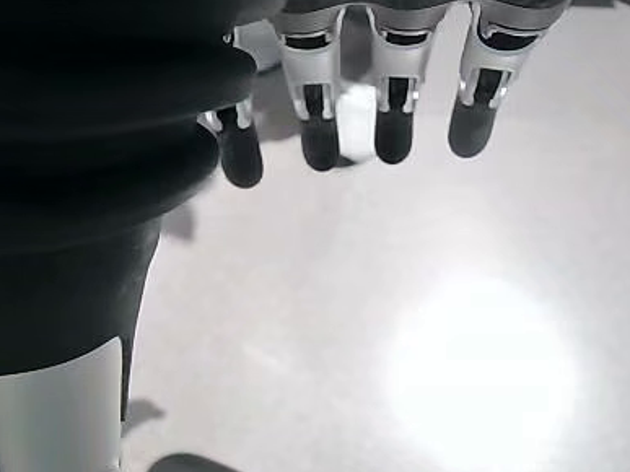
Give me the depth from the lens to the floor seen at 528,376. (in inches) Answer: Around 21.6 inches.
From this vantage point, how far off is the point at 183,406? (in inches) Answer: Its depth is about 22.1 inches.
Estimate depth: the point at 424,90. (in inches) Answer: About 27.4 inches from the camera.
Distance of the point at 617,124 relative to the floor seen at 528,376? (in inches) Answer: I'd say 15.3 inches.
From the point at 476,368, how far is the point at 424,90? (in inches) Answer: About 15.2 inches apart.
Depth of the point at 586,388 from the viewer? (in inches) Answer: That's 21.3 inches.
